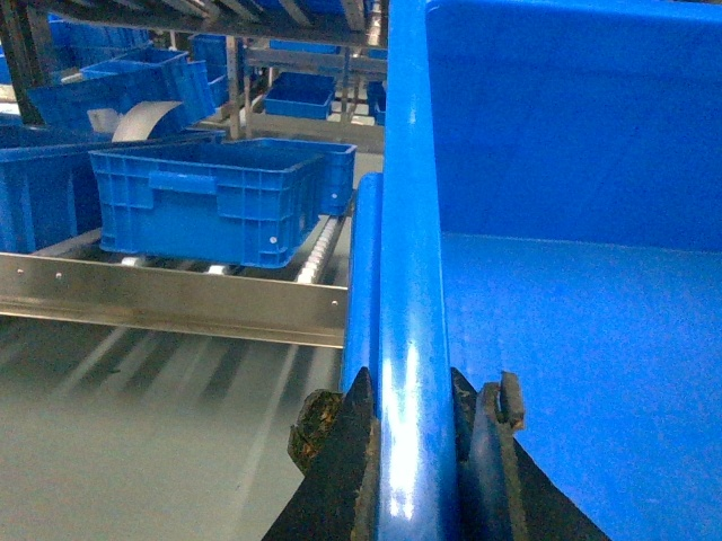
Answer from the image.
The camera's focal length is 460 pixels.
1. Distance from the spot at pixel (543, 512) to the spot at pixel (692, 82)?
A: 9.2 inches
B: 5.1 inches
A: 9.2 inches
2. From the camera, how far is the spot at pixel (634, 50)?
A: 14.0 inches
B: 7.9 inches
B: 7.9 inches
3. Please compute the straight-line distance between the spot at pixel (570, 401) and the blue box at (209, 209).
A: 78.0 inches
B: 24.9 inches
C: 44.1 inches
D: 14.1 inches
B: 24.9 inches
4. How far do you reckon the spot at pixel (3, 209) is from the spot at pixel (634, 50)?
A: 58.7 inches
B: 17.0 inches
C: 31.5 inches
D: 9.1 inches
C: 31.5 inches
